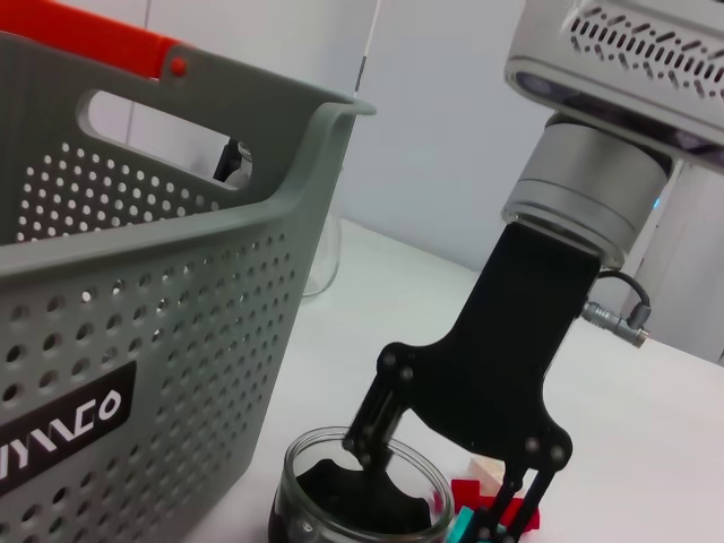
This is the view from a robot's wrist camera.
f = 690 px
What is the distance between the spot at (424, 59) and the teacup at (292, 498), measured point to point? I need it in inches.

~25.7 inches

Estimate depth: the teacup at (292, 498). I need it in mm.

~280 millimeters

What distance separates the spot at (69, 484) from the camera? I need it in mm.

~195 millimeters

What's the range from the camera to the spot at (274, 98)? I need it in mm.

~334 millimeters

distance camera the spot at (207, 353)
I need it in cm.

~24.2 centimeters

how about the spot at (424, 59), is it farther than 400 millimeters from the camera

yes

